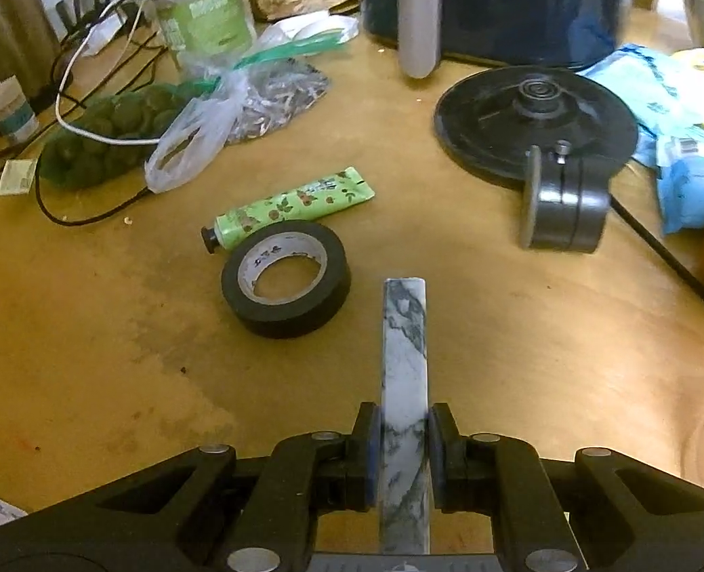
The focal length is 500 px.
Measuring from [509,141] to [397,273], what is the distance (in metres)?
0.12

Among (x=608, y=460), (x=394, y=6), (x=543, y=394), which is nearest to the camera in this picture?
(x=608, y=460)

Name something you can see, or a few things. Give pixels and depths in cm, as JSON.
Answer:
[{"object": "black tape roll", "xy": [286, 278], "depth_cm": 29.8}, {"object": "green tube", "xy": [291, 212], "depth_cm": 31.0}, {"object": "wooden table", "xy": [71, 364], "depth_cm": 29.0}, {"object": "black disc", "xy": [535, 120], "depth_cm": 31.7}, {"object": "caster wheel", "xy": [566, 205], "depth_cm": 23.8}, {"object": "flat marble-patterned bar", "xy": [406, 344], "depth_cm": 12.9}]

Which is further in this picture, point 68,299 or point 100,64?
point 100,64

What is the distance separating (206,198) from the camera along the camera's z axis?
36.0 cm

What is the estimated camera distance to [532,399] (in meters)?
0.23

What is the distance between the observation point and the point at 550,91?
1.035 ft

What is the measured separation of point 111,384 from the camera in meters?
0.28

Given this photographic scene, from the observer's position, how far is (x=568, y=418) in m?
0.22

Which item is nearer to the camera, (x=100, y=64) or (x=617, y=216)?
(x=617, y=216)

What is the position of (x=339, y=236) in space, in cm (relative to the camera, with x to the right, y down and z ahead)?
(-0.8, -3.0, 31.2)

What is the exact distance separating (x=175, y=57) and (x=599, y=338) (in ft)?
1.54

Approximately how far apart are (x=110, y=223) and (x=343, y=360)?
0.23 m

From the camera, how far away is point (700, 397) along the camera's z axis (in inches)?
8.15

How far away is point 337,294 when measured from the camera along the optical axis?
0.27 metres

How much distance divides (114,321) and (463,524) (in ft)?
0.80

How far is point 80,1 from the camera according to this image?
37.92 inches

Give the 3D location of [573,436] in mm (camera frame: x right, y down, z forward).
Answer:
(101, 70, 212)
